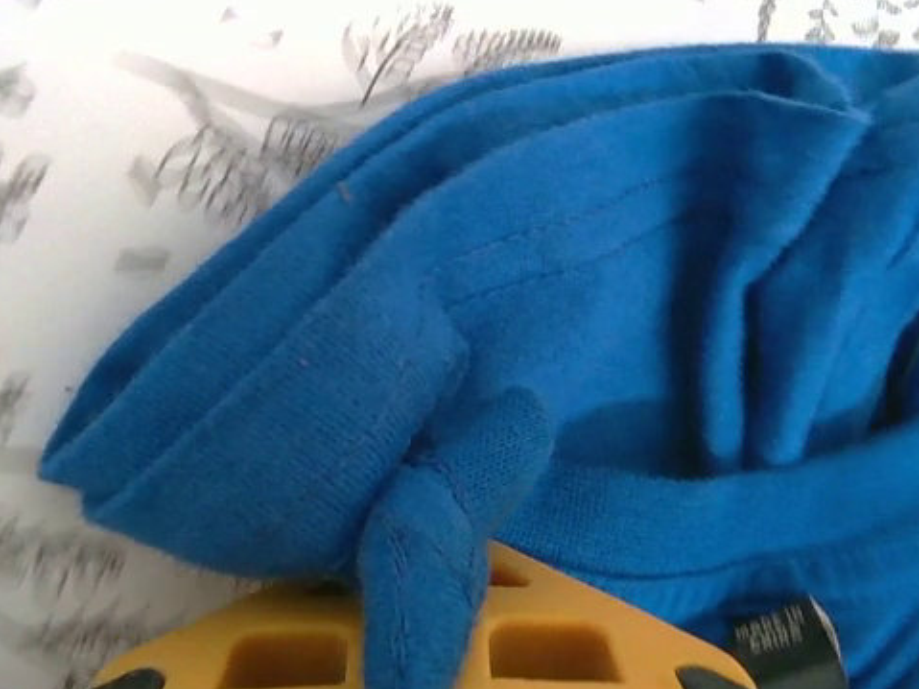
Input: From which side should air be blown at the small black tag at pixel x=787, y=647 to move it toward the photo's middle, right or left?
Output: right
Input: Suppose a robot must pull the small black tag at pixel x=787, y=647, not push it, so it lines up with the image centre. Which side of the small black tag at pixel x=787, y=647 should the gripper hold, left or right?
Output: left
